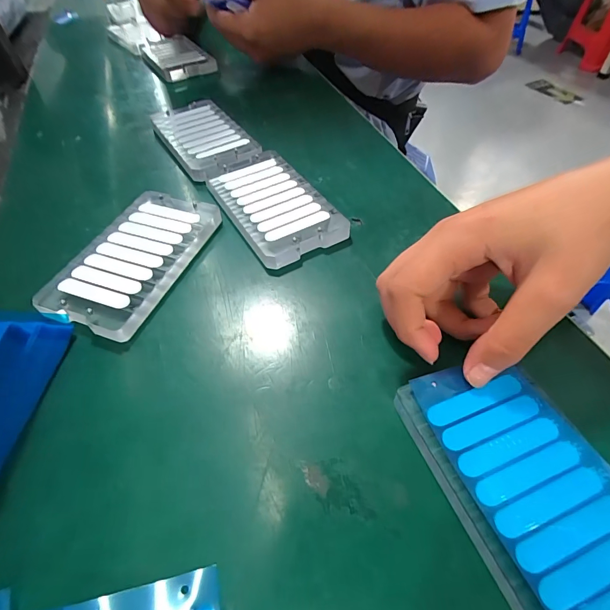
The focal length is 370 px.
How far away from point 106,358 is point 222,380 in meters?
0.07

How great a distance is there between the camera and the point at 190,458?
0.18 m

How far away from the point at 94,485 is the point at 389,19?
53.5cm

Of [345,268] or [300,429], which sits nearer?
[300,429]

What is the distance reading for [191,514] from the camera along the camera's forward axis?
0.531 feet

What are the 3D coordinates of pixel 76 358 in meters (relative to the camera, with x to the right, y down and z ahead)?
(-0.133, 0.031, 0.214)

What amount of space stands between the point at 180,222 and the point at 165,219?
0.01 metres

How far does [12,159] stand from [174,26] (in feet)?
0.85

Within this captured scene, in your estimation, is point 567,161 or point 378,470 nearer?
point 378,470

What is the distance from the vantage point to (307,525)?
0.527 feet

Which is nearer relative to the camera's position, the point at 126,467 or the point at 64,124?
the point at 126,467

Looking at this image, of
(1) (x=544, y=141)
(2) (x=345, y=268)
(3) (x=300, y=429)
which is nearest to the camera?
(3) (x=300, y=429)

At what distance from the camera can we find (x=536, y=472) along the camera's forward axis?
0.525 ft

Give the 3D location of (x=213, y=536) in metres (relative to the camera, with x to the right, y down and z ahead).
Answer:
(-0.039, 0.099, 0.157)

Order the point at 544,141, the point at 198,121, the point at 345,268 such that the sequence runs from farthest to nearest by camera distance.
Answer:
the point at 544,141
the point at 198,121
the point at 345,268

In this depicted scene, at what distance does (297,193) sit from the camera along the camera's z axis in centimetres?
28.9

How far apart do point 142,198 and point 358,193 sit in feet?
0.57

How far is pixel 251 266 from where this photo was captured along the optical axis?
0.26m

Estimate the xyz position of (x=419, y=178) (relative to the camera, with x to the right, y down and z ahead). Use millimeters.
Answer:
(100, -111, 321)

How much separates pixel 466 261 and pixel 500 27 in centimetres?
44.2

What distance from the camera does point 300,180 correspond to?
30.0 cm

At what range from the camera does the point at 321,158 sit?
33.7 centimetres

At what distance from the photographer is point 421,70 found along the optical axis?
478mm
